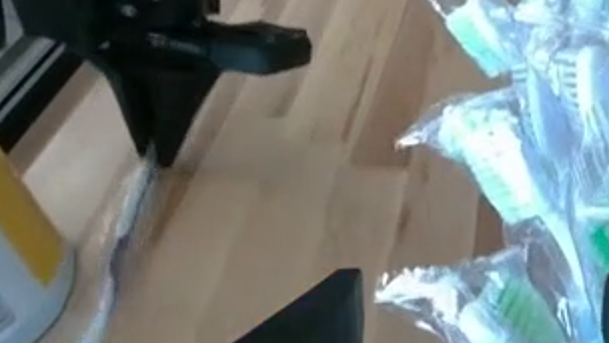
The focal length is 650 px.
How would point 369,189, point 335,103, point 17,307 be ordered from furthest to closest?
point 335,103, point 369,189, point 17,307

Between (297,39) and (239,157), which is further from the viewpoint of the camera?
(239,157)

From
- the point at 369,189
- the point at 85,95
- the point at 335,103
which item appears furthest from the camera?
the point at 85,95

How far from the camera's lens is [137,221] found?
41.9 centimetres

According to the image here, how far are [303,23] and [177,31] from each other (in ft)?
0.67

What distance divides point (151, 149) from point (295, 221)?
0.347ft

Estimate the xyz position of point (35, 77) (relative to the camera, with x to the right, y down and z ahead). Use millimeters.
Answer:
(-197, -69, 529)

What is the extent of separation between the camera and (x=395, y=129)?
0.43m

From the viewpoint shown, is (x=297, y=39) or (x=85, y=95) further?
(x=85, y=95)

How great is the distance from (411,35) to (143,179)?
0.755 feet

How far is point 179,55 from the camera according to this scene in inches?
14.56

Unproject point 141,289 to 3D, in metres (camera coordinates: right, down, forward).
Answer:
(-0.088, 0.066, 0.378)

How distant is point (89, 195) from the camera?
0.45 meters

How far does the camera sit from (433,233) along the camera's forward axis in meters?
0.36

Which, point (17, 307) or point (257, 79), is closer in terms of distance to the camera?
point (17, 307)

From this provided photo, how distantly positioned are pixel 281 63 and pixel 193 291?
0.14 m

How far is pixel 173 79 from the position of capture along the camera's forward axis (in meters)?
0.39

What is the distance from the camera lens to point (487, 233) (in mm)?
354

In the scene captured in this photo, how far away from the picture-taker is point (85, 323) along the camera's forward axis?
0.37 meters

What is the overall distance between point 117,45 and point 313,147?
135 millimetres

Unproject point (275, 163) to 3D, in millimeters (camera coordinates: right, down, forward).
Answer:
(-17, -5, 434)

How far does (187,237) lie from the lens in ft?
1.31
